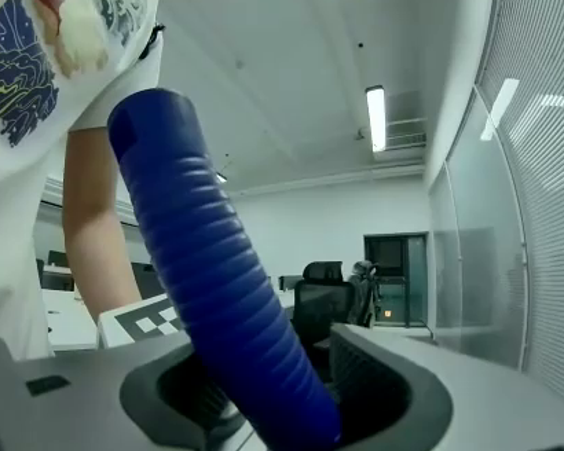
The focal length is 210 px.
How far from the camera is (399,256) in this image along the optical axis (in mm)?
3628

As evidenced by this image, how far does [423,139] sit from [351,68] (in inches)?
66.85

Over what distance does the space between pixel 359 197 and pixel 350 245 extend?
3.168 ft

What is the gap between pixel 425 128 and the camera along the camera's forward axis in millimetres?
2701

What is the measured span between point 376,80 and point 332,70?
707 millimetres

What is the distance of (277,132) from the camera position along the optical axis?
357.7 centimetres

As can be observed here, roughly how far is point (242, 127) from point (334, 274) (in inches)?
123.15

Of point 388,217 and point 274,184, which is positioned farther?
point 274,184

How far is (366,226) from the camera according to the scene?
3788 millimetres

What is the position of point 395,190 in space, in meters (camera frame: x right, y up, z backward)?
(2.160, 0.665, -3.622)

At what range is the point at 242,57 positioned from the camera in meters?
2.24

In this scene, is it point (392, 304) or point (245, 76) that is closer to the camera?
point (245, 76)

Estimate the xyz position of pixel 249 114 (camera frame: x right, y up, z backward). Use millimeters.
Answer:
(-538, 1830, -3159)

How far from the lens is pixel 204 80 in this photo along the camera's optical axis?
2.52 m

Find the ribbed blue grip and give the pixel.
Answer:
[219,282]

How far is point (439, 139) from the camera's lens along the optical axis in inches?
85.37

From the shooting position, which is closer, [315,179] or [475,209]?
[475,209]

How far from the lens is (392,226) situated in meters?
3.58
